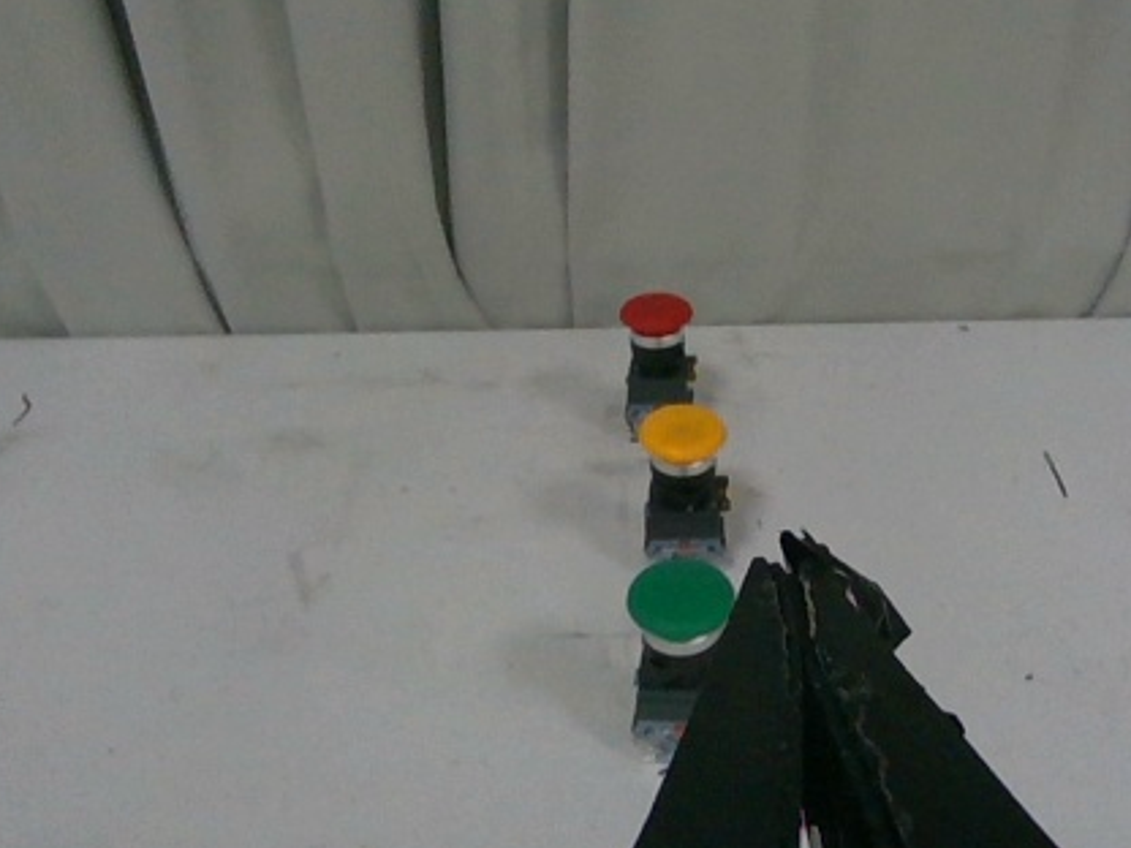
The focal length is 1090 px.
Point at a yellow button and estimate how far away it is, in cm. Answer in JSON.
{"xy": [681, 433], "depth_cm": 46.9}
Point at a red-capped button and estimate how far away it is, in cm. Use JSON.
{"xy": [656, 311], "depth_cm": 56.7}
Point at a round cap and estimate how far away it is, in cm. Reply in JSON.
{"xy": [681, 596], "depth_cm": 38.5}
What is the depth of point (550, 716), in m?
0.43
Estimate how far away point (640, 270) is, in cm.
67.1
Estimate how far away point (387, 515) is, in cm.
54.6
